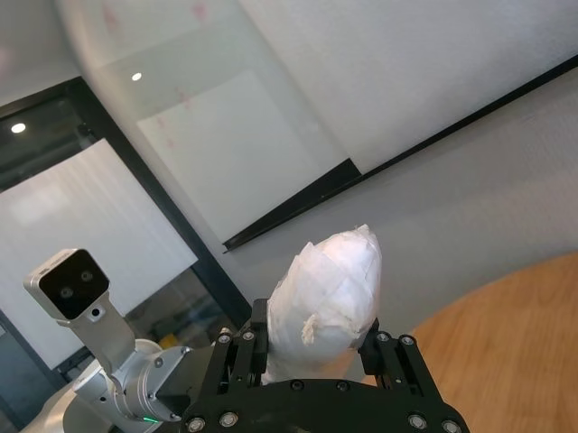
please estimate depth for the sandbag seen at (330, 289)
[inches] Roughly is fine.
5 in.
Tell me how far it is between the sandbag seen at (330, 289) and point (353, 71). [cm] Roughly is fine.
55 cm.
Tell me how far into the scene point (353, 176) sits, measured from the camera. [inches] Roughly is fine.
31 in.
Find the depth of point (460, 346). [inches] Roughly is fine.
19 in.
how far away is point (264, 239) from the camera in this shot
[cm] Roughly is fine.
146 cm.
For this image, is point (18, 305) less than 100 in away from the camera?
Yes.
